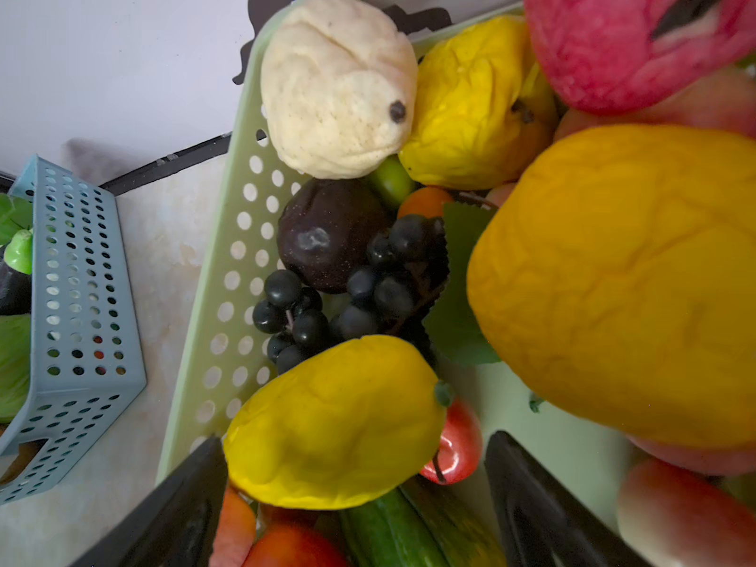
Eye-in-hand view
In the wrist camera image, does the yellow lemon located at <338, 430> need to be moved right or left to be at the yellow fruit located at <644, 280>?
right
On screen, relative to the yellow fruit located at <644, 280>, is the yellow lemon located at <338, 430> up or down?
down
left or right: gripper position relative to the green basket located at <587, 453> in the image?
left
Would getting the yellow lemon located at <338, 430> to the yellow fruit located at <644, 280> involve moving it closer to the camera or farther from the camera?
closer
